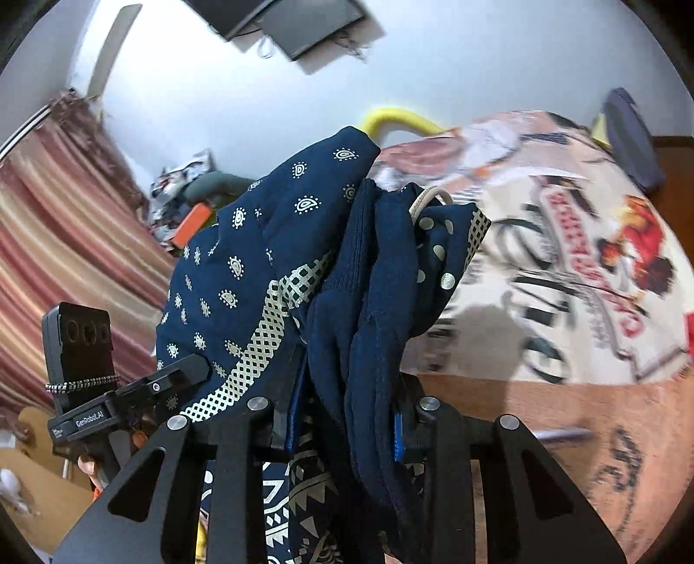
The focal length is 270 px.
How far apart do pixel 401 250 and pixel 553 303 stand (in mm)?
241

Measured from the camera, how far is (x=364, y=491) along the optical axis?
0.224 feet

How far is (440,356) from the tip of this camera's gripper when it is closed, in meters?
0.191

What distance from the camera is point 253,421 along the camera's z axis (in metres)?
0.065

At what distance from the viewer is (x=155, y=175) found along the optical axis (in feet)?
5.246

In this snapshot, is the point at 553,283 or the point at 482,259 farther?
the point at 482,259

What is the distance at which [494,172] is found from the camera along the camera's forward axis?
371mm

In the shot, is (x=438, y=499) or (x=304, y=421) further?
(x=304, y=421)

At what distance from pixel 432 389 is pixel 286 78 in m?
1.343

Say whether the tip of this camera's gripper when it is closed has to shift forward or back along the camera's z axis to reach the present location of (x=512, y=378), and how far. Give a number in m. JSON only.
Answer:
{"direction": "forward", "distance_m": 0.082}

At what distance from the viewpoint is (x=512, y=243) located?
302mm

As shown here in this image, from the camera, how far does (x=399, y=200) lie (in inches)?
4.10

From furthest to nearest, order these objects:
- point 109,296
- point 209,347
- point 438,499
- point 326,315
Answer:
point 109,296, point 209,347, point 326,315, point 438,499

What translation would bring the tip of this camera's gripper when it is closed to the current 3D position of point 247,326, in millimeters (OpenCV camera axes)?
(-48, -16, 2)

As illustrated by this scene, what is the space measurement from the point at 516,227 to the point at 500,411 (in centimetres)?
24.4

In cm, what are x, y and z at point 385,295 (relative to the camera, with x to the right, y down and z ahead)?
(1.5, 0.3, 8.8)

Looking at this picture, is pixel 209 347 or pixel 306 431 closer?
pixel 306 431

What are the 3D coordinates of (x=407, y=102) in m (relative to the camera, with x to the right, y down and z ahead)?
(0.305, -0.821, 0.960)

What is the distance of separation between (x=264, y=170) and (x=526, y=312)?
1553 millimetres

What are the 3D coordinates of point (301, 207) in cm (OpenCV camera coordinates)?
(-1.6, -3.3, 10.7)

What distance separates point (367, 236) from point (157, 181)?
1891mm

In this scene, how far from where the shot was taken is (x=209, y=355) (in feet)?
0.466

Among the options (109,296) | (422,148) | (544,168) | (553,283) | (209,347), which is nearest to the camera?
(209,347)

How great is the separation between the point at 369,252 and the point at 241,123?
4.958 feet

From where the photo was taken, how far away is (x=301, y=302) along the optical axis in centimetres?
10.1

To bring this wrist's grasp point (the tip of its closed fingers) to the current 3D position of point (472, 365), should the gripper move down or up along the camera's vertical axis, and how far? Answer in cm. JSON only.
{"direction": "down", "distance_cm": 4.5}

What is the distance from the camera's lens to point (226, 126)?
1.220 meters
